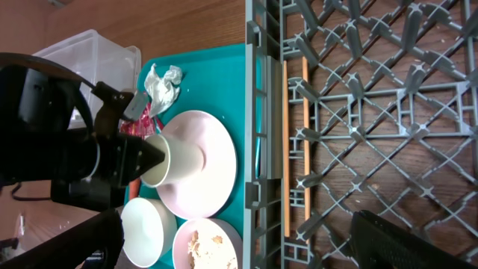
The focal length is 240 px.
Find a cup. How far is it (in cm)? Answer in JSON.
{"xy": [181, 165], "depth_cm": 37.5}
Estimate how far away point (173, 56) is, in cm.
46.7
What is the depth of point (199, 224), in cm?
38.5
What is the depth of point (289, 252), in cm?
32.5
